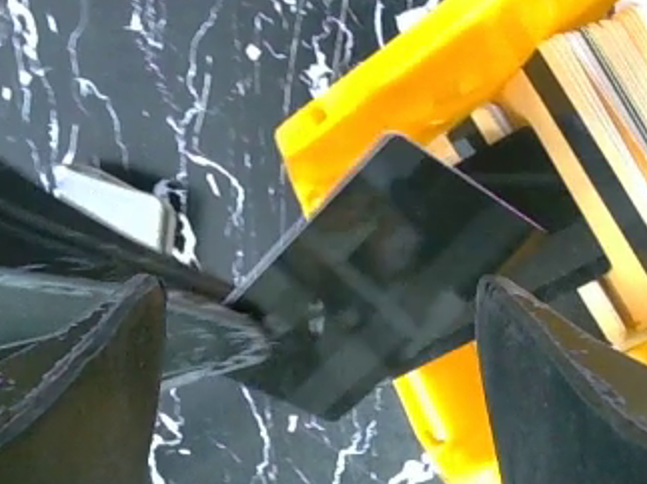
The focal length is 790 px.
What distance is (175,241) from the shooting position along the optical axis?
0.384m

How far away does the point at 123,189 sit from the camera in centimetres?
37.7

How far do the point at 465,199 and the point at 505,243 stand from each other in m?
0.019

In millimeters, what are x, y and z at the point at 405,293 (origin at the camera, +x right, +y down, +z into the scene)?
(21, 13, 203)

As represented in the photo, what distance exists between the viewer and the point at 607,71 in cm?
21.7

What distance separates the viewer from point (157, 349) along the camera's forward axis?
0.470 ft

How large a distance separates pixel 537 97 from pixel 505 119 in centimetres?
1.7

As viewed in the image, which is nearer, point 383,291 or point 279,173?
point 383,291

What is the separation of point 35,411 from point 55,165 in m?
0.369

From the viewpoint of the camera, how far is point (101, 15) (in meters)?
0.390

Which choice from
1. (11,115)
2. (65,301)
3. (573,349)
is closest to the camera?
(573,349)

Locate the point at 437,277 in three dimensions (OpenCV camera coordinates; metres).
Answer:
(0.029, 0.009, 0.202)

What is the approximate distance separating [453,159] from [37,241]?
14.6 centimetres

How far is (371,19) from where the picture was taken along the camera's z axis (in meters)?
0.300

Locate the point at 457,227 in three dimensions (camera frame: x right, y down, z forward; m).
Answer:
(0.033, -0.004, 0.195)

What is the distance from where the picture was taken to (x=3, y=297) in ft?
0.550

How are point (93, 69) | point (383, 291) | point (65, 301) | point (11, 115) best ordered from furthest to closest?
point (11, 115)
point (93, 69)
point (383, 291)
point (65, 301)

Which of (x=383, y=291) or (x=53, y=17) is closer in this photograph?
(x=383, y=291)

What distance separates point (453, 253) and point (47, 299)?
9.7 centimetres

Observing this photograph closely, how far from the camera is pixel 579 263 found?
245 millimetres

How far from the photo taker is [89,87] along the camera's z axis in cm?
40.5

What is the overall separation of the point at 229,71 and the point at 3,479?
0.288m

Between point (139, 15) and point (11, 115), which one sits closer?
point (139, 15)
